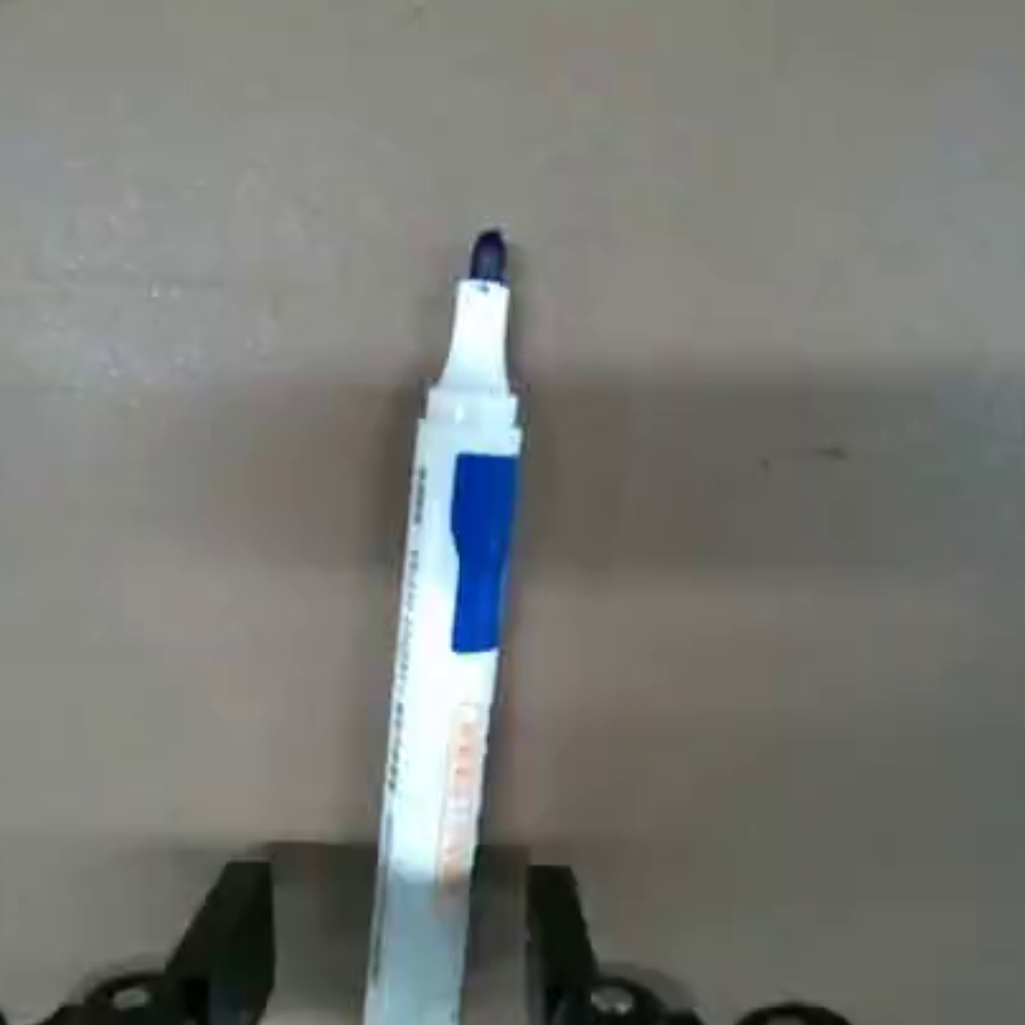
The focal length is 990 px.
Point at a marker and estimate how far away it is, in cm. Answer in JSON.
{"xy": [468, 440], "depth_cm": 13.6}
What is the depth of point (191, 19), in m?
0.14
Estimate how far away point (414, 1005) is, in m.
0.15
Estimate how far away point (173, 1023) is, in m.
0.10
